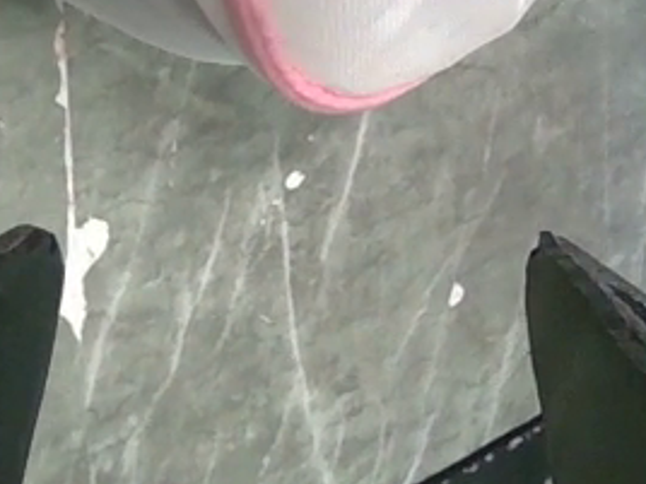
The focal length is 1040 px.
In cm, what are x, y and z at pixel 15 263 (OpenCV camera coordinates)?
(-3.8, 0.2, 13.0)

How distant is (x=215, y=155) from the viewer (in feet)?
1.046

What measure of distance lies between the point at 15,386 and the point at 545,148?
1.149 ft

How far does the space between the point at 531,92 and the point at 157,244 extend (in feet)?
0.642

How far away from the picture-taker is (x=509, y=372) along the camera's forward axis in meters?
0.459

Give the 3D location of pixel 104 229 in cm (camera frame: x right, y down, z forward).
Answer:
(-6.1, -0.4, 29.5)

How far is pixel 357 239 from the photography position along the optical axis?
37.2 centimetres

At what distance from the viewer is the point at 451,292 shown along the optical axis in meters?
0.419

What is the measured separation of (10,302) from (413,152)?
10.66 inches

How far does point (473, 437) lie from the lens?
0.449 m

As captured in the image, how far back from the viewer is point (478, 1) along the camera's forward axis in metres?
0.221

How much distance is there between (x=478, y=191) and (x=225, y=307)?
0.134 m

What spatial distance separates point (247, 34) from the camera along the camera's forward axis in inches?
7.40

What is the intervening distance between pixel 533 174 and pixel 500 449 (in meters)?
0.120

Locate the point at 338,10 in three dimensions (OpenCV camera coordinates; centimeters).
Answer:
(0.3, -4.4, 19.6)

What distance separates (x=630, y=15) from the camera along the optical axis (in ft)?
1.585

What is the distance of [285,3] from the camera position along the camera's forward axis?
0.612ft

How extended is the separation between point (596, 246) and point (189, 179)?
25.1cm
